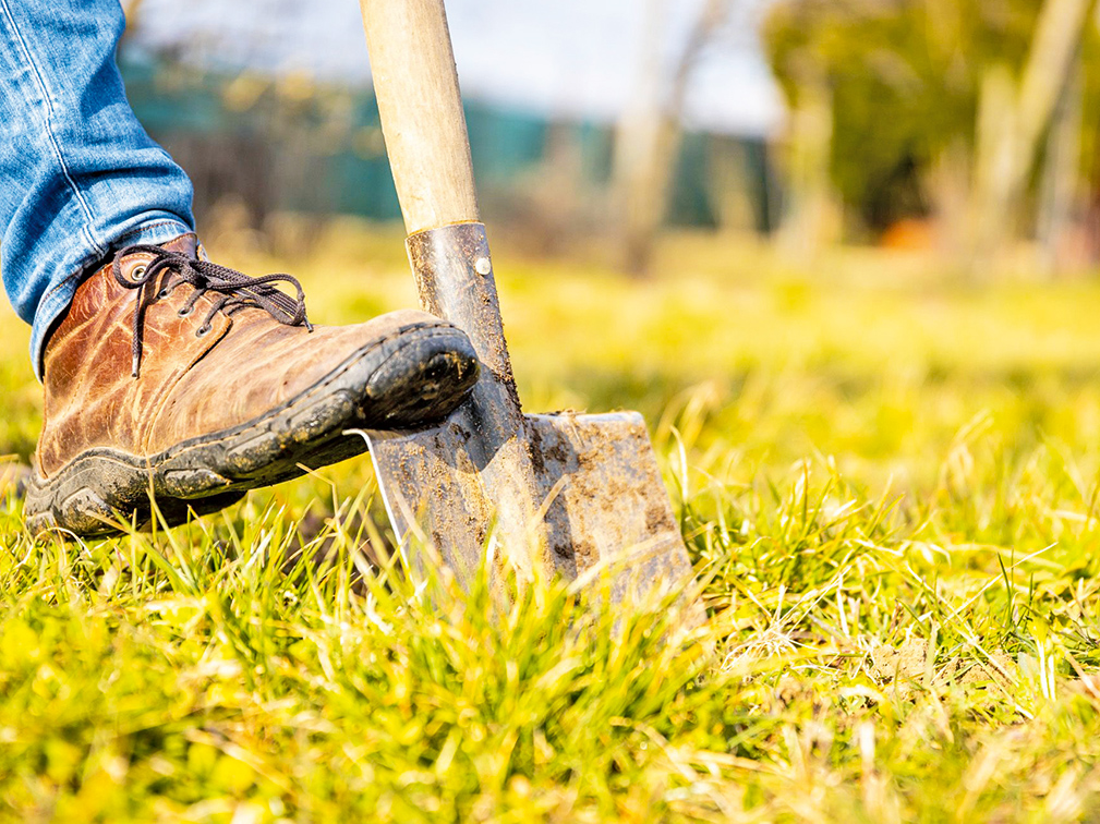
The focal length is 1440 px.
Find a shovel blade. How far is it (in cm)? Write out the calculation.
Location: (569, 517)
Edge pixels: (375, 470), (679, 528)
Size in the image = √((679 − 375)² + (528 − 470)²) = 309 px
Physical size ≈ 19.8 cm
Distance = focal length × physical size ÷ size in the image = 1440 × 19.8 ÷ 309 = 92.3 cm
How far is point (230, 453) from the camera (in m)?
0.82
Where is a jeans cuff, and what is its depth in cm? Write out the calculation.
Location: (84, 273)
Edge pixels: (31, 336), (166, 218)
Size in the image = √((166 − 31)² + (336 − 218)²) = 179 px
Physical size ≈ 11.8 cm
Distance = focal length × physical size ÷ size in the image = 1440 × 11.8 ÷ 179 = 94.9 cm
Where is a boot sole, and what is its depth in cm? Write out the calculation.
Location: (261, 443)
Edge pixels: (28, 524), (472, 360)
Size in the image = √((472 − 28)² + (524 − 360)²) = 473 px
Physical size ≈ 27.1 cm
Distance = focal length × physical size ÷ size in the image = 1440 × 27.1 ÷ 473 = 82.5 cm
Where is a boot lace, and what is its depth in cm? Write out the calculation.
Location: (204, 283)
Edge pixels: (118, 283), (301, 299)
Size in the image = √((301 − 118)² + (299 − 283)²) = 184 px
Physical size ≈ 11.9 cm
Distance = focal length × physical size ÷ size in the image = 1440 × 11.9 ÷ 184 = 93.1 cm
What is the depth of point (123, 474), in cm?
88.6
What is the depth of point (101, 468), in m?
0.90
